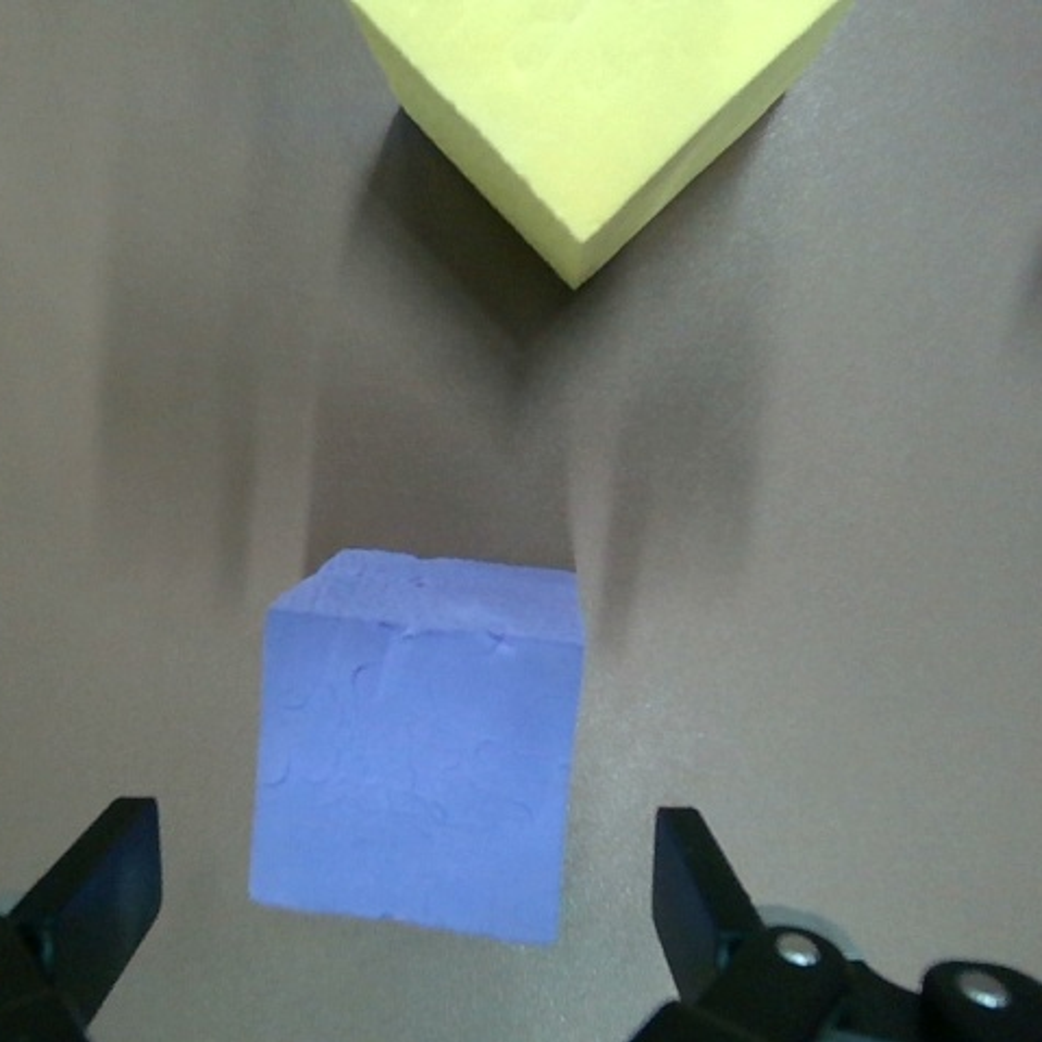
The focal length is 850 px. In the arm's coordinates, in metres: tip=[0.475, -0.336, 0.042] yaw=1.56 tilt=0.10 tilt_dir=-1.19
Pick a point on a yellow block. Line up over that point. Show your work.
Yellow block: pixel (577, 109)
Going straight down, the gripper lands at: (408, 850)
Offset right in the picture ~ 0.033 m
Offset up in the picture ~ 0.132 m
Picture right, in the arm's axes = (cos(yaw), sin(yaw)) = (cos(1.56), sin(1.56)) = (0.011, 1.000)
Picture up, in the arm's axes = (-sin(yaw), cos(yaw)) = (-1.000, 0.011)
Move = offset right * picture right + offset up * picture up = 0.033 * (0.011, 1.000) + 0.132 * (-1.000, 0.011) = (-0.132, 0.034) m
New position = tip + move = (0.475, -0.336) + (-0.132, 0.034) = (0.343, -0.302) m
Distance to move = sqrt((-0.132)**2 + 0.034**2) = 0.136 m
Lined up before the move (within 0.02 m)? 0.136 >= 0.02, so no
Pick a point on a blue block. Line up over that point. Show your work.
Blue block: pixel (418, 679)
Going straight down, the gripper lands at: (408, 850)
Offset right in the picture ~ 0.004 m
Offset up in the picture ~ 0.037 m
Picture right, in the arm's axes = (cos(yaw), sin(yaw)) = (cos(1.56), sin(1.56)) = (0.011, 1.000)
Picture up, in the arm's axes = (-sin(yaw), cos(yaw)) = (-1.000, 0.011)
Move = offset right * picture right + offset up * picture up = 0.004 * (0.011, 1.000) + 0.037 * (-1.000, 0.011) = (-0.037, 0.004) m
New position = tip + move = (0.475, -0.336) + (-0.037, 0.004) = (0.438, -0.332) m
Distance to move = sqrt((-0.037)**2 + 0.004**2) = 0.037 m
Lined up before the move (within 0.02 m)? 0.037 >= 0.02, so no
